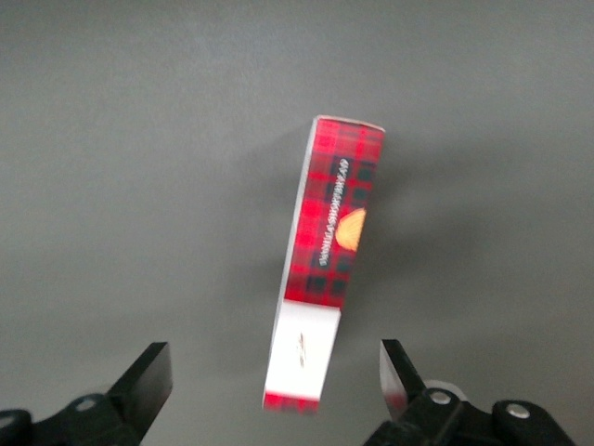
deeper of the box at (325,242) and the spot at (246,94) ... the spot at (246,94)
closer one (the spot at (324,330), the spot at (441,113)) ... the spot at (324,330)
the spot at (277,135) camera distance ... 0.306 metres
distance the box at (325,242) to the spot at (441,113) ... 0.158 metres
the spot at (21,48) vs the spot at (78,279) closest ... the spot at (21,48)
